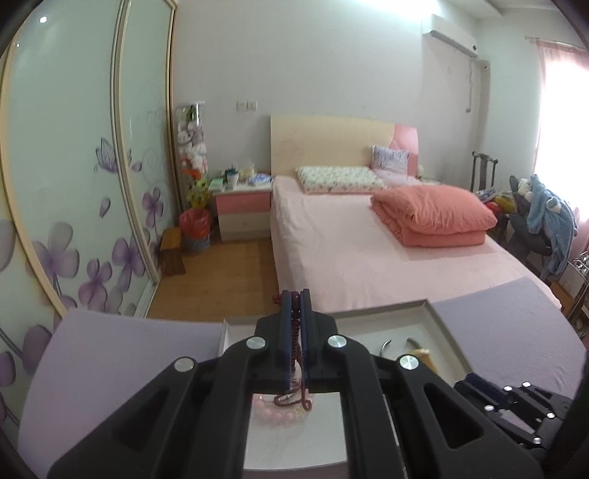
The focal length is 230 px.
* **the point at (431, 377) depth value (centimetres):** 5.4
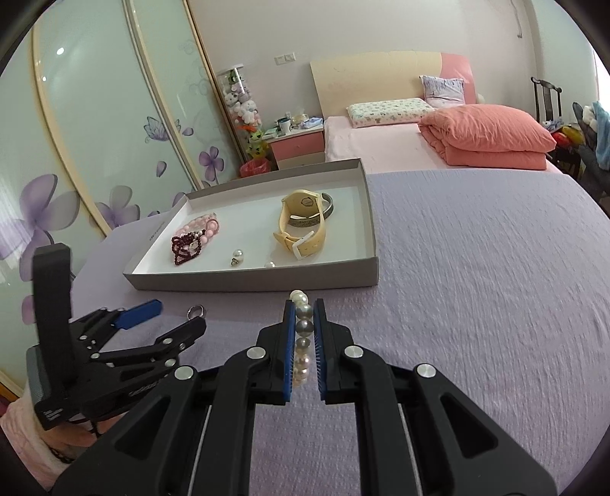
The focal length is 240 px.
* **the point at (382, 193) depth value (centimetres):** 30.2
